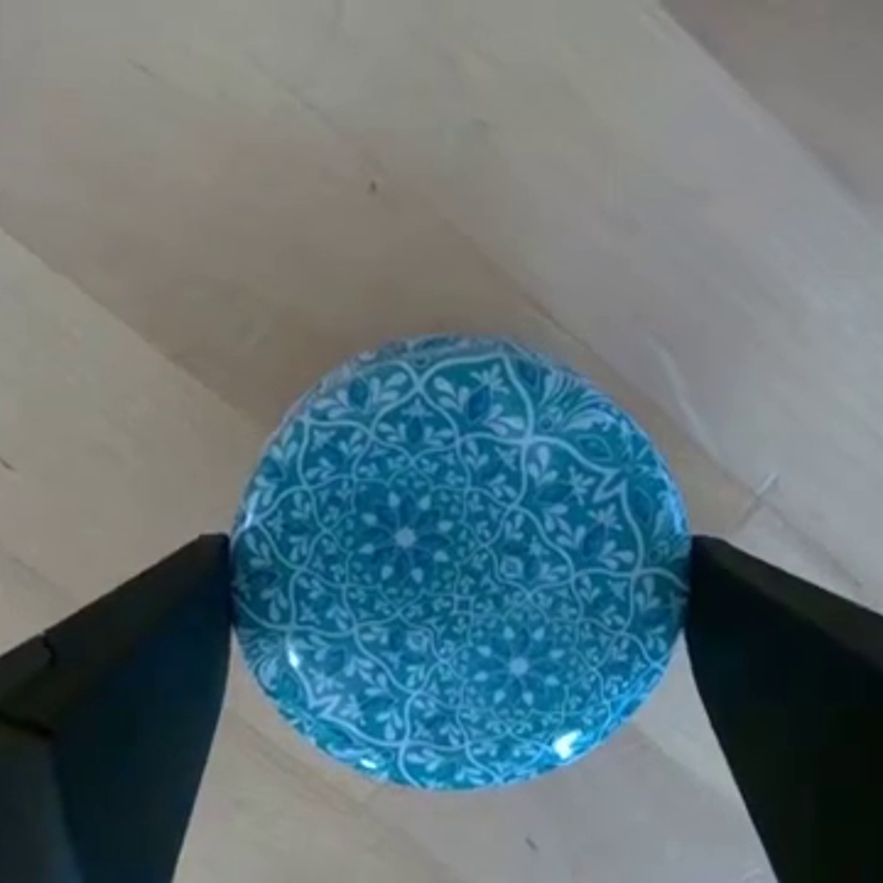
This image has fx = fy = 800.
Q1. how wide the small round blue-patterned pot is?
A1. Approx. 2.2 inches.

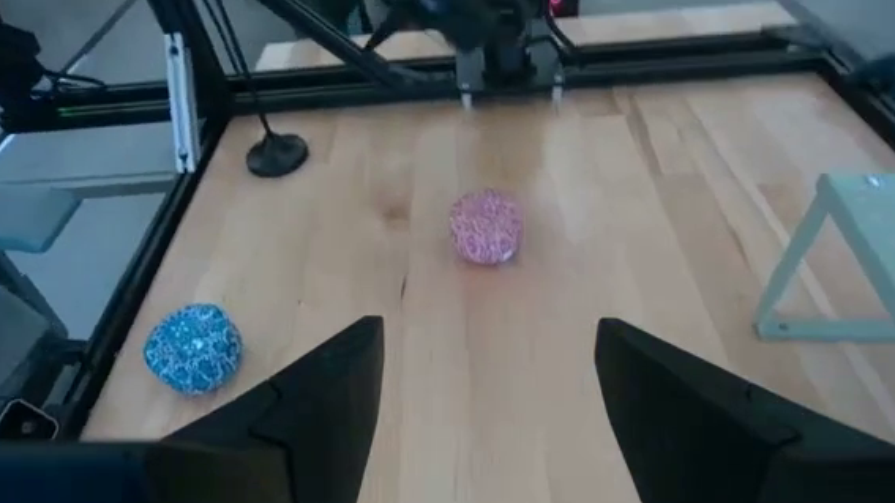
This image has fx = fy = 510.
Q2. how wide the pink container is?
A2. Approx. 2.3 inches.

